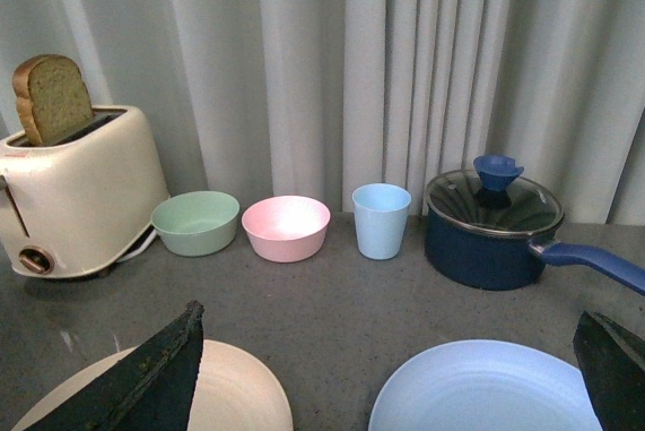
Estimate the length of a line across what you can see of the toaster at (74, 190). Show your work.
Actual size ~ 15.6 cm
Endpoints: (58, 142), (102, 270)
Size in pixels = sqrt((102 - 58)**2 + (270 - 142)**2) = 135 px
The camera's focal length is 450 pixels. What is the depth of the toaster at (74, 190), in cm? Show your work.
Distance = focal length * actual size / size in pixels = 450 * 15.6 / 135 = 52.0 cm
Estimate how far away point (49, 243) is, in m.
0.501
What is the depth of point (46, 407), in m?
0.354
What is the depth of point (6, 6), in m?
0.574
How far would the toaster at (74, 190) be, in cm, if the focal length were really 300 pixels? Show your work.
Distance = focal length * actual size / size in pixels = 300 * 15.6 / 135 = 34.7 cm
